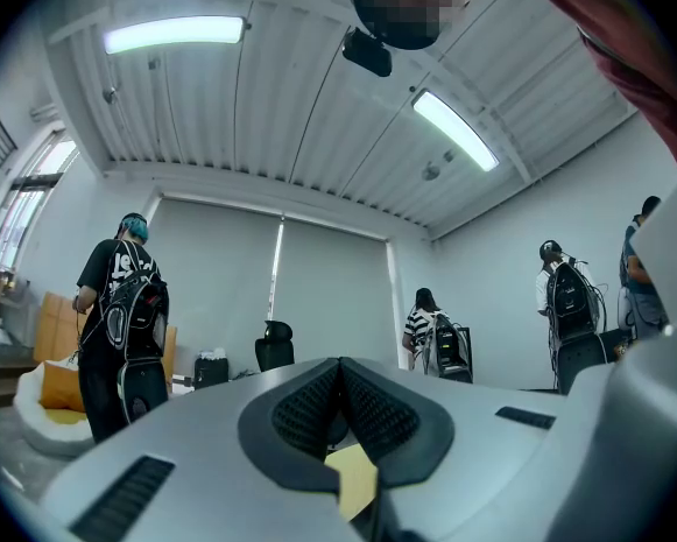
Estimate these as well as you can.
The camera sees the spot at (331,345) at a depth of 2.2m.
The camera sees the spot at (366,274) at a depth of 2.7m.
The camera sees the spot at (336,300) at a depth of 2.4m.
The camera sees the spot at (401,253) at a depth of 2.9m.
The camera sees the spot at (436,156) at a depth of 1.7m.
